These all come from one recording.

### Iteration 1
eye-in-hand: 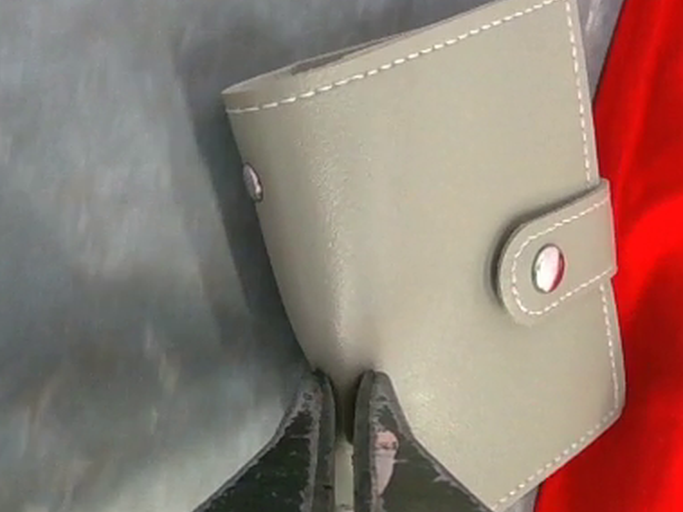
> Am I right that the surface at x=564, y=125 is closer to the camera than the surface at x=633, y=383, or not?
Yes
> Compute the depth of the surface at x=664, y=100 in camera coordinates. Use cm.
17.5

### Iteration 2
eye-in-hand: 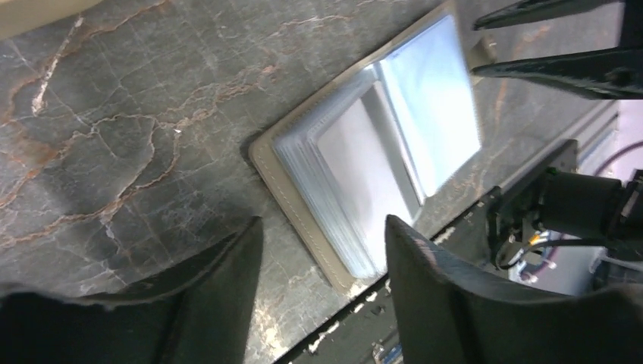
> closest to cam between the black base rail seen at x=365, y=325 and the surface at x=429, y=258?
surface at x=429, y=258
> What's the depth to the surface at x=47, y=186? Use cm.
10.3
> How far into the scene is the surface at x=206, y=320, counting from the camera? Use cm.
7.8
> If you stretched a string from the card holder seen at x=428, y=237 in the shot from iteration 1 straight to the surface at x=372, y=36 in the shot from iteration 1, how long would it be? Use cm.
4.2
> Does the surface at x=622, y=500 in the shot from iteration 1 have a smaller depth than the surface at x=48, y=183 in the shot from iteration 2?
No

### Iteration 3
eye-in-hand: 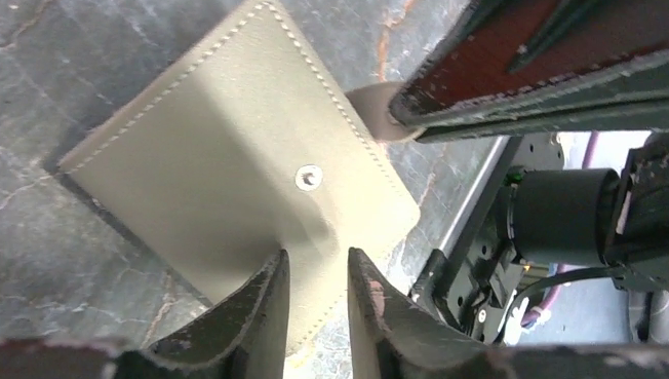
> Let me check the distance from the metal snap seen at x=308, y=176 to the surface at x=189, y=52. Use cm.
5.0

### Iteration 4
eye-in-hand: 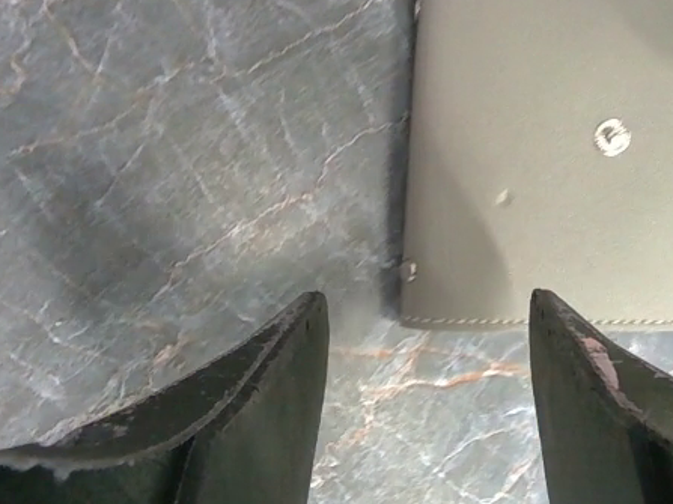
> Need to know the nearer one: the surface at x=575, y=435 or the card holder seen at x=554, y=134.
surface at x=575, y=435
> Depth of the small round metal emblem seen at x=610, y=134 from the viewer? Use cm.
16.2
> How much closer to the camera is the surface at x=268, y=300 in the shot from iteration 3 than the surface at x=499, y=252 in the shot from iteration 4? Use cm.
7.2
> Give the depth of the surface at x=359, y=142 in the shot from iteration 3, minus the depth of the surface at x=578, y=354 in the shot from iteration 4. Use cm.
4.7
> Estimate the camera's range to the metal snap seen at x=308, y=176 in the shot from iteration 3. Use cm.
14.1
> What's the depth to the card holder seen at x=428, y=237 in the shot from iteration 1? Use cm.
14.1
